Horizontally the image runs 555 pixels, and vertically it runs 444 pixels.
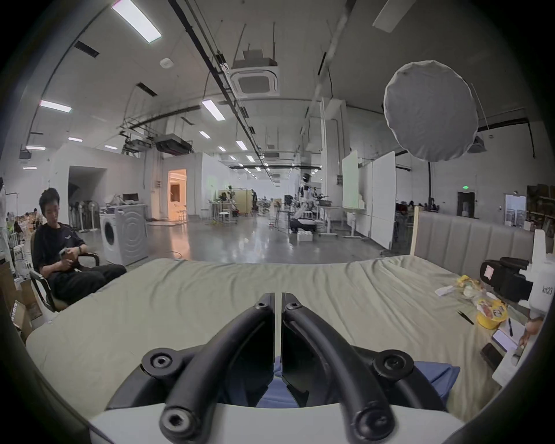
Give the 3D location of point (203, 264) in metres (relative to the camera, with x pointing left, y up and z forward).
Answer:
(0.475, -0.263, 0.959)

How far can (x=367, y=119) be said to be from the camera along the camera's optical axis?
5880 mm

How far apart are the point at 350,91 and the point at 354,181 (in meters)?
3.831

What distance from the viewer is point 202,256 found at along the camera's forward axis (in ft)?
8.364

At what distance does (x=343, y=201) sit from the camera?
4450mm

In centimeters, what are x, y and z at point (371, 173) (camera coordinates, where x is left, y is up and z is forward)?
(-210.4, 110.6, 319.7)

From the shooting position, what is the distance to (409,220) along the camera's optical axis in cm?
308.5

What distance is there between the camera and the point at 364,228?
12.059ft

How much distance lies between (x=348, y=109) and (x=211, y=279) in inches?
310.44

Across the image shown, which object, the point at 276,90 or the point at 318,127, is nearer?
the point at 276,90

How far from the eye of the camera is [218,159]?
7.642 metres

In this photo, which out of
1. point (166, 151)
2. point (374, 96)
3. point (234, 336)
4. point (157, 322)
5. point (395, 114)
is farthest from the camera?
point (166, 151)

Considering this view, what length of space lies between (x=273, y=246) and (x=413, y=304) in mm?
2826

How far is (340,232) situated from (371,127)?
585.6cm

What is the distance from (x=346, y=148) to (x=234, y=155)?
5250mm

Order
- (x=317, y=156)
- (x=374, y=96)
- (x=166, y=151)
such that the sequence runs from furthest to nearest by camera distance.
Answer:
(x=317, y=156) → (x=166, y=151) → (x=374, y=96)

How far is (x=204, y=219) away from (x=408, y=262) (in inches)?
269.60

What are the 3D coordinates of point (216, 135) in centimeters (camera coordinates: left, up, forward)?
(296.0, 423.0, 688.3)

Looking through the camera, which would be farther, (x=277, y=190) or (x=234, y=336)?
(x=277, y=190)

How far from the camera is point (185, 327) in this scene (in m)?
0.407

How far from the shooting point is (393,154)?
221.9 centimetres

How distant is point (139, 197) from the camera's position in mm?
5641

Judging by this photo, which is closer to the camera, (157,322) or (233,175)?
(157,322)
